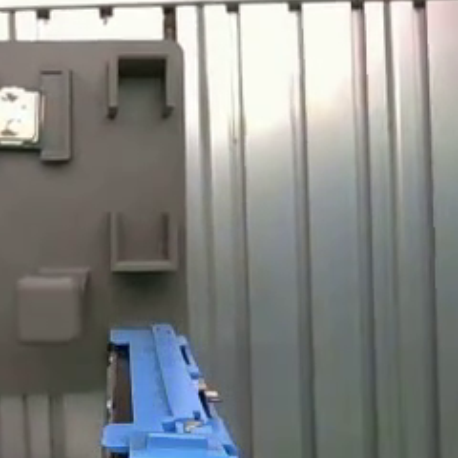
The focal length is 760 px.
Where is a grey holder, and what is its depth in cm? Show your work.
Position in the image: (18, 205)
Edge pixels: (19, 42), (19, 392)
Span in pixels = 392 - 42 = 350 px
Physical span ≈ 21.6 cm
Depth = focal length · physical span / span in pixels = 760 · 21.6 / 350 = 46.9 cm
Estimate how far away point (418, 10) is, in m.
0.480
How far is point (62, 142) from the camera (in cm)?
45.6
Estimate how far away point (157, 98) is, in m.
0.470
